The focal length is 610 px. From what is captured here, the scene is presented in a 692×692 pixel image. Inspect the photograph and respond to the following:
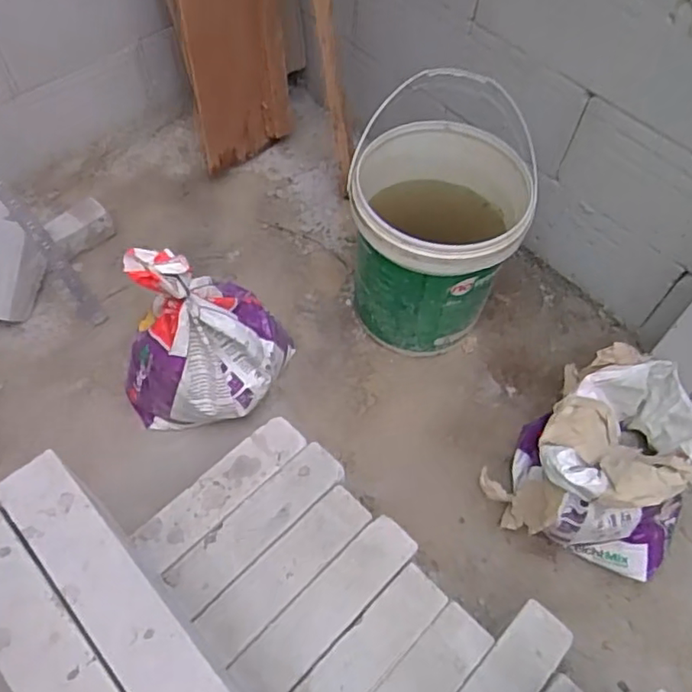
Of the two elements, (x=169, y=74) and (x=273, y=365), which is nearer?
(x=273, y=365)

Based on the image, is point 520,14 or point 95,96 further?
point 95,96

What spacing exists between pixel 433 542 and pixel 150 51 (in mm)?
1212

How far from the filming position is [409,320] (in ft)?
3.714

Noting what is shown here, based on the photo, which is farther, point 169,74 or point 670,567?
point 169,74

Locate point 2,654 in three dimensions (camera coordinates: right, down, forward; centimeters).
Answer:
(-34.0, 30.6, 60.5)

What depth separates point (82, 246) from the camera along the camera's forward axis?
4.441 feet

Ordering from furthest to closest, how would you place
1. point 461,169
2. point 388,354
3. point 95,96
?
point 95,96 → point 388,354 → point 461,169

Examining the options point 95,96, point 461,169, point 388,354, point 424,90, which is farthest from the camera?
point 95,96

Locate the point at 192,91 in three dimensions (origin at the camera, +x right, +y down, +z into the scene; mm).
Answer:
(-368, -613, 1472)

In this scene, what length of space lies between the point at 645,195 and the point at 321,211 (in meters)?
0.685

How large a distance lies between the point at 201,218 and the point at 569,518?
1026 millimetres

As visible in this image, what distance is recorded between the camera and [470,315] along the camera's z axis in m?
1.147

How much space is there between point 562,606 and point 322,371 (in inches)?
23.42

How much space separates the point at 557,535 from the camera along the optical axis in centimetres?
97.3

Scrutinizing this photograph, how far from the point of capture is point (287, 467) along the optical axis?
0.922 metres

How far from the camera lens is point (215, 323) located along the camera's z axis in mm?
982

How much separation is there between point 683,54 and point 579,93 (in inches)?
6.91

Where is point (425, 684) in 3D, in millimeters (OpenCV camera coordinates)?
(100, 427, 771)

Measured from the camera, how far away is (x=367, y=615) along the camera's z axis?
81.0 cm

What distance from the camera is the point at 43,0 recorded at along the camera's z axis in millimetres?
1208

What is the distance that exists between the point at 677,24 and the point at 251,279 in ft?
2.874

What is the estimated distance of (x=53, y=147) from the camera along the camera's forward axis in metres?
1.406
